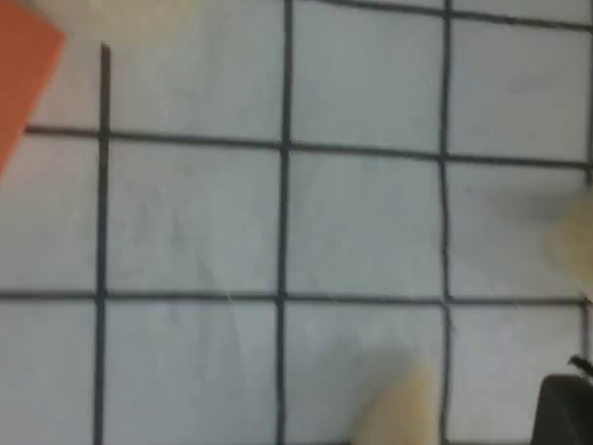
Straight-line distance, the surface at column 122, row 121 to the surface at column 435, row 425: 12.4 cm.
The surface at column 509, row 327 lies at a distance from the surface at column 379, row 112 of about 7.5 cm.
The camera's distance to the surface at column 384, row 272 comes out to 24.8 cm.
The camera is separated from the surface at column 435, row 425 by 25.4 cm.
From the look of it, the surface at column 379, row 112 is 24.9 cm from the camera.
